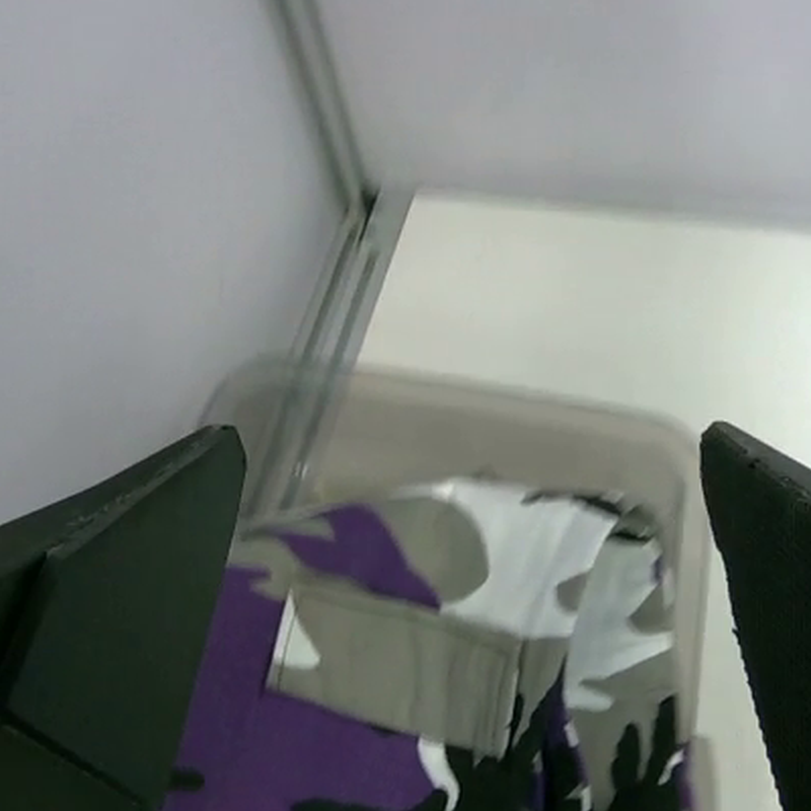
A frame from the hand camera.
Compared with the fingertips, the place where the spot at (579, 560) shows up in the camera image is lower.
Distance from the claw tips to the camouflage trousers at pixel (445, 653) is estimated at 0.262 meters.
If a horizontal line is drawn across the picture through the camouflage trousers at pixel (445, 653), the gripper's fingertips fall above it.
